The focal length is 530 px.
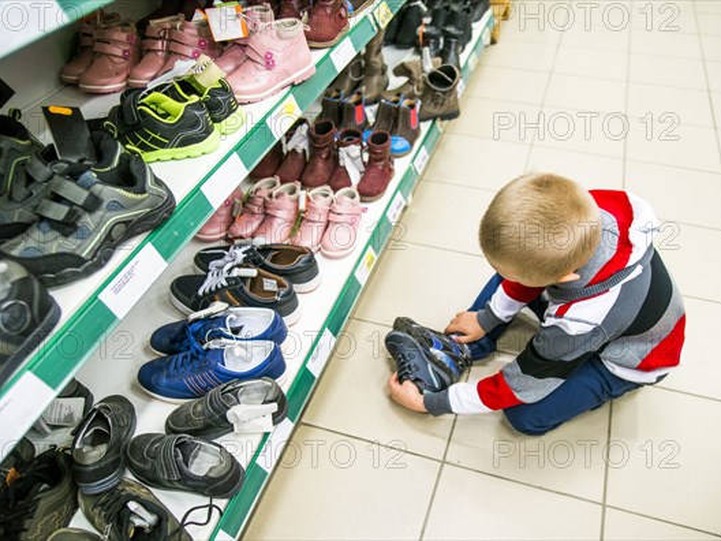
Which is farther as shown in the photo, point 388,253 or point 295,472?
point 388,253

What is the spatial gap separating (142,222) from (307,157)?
0.95m

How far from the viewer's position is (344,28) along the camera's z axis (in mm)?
1422

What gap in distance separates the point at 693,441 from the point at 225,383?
124 cm

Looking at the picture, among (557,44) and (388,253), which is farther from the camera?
(557,44)

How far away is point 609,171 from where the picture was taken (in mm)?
2294

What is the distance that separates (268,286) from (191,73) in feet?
1.71

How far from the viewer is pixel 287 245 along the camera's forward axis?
140cm

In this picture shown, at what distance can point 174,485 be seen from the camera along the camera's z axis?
1.03m

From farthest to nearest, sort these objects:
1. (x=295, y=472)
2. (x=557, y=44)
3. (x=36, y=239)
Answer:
(x=557, y=44), (x=295, y=472), (x=36, y=239)

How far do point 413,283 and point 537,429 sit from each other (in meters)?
0.66

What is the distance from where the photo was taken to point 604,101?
2.75 meters

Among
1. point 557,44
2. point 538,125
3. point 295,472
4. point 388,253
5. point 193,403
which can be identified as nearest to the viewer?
point 193,403

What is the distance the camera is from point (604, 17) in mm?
3618

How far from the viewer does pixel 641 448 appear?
4.64 ft

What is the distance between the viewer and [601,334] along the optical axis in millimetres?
1107

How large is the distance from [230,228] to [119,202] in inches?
29.8

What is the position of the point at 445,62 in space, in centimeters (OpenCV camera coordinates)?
(36, -88, 224)

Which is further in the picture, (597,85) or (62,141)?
(597,85)

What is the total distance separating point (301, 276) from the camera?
4.49 feet

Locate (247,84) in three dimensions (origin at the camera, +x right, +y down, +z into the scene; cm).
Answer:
(-25, -42, 118)

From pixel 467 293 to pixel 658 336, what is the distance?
26.7 inches

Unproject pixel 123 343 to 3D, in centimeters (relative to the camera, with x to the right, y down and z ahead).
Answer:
(-60, 18, 132)
